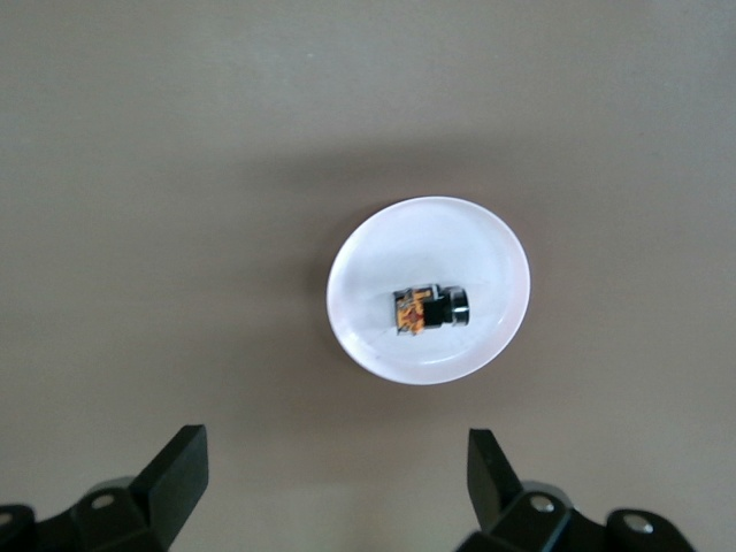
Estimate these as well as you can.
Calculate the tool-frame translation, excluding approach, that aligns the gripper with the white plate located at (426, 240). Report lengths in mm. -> right 63 mm and up 65 mm
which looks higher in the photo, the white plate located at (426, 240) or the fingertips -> the white plate located at (426, 240)
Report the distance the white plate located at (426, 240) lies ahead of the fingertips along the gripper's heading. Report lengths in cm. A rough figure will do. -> approximately 25 cm
